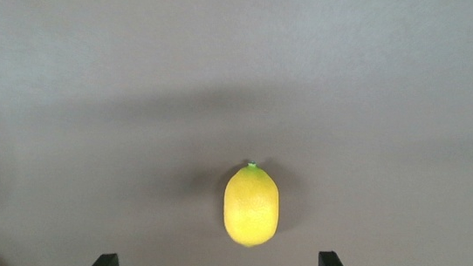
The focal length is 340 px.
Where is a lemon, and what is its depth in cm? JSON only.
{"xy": [250, 193], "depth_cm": 34.8}
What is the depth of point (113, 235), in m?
0.43
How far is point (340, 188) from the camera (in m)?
0.39
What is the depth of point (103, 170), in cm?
41.3
